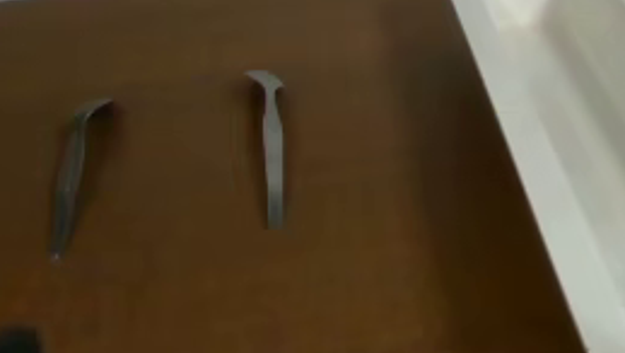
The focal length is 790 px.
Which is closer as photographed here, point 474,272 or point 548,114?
point 474,272

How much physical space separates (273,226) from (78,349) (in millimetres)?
95

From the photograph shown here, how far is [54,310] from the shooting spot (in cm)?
35.6

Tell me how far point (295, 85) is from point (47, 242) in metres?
0.159

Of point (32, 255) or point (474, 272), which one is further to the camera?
point (32, 255)

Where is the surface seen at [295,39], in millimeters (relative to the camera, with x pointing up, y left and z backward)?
(89, 10, -510)

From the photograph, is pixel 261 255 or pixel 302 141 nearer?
pixel 261 255

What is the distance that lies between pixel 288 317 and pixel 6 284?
0.434 ft

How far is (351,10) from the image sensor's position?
21.02 inches

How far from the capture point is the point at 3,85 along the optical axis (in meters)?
0.515

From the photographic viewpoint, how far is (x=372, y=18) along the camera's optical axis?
1.705ft

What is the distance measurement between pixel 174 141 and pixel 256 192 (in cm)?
7.0

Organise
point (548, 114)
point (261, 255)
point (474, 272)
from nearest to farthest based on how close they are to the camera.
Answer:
point (474, 272), point (261, 255), point (548, 114)

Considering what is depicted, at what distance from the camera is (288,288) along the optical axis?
0.343 m

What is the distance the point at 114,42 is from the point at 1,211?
0.165 meters

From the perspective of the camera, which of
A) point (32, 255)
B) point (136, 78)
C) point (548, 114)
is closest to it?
point (32, 255)

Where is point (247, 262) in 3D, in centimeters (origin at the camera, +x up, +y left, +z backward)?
(-3.7, 2.7, -36.0)

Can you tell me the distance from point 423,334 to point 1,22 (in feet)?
1.376

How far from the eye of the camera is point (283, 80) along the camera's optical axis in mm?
474

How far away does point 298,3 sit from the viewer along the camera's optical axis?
21.70 inches

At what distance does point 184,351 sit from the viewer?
1.073ft

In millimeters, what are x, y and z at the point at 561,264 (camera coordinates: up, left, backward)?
(-30, -85, -263)

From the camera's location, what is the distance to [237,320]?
0.334 metres
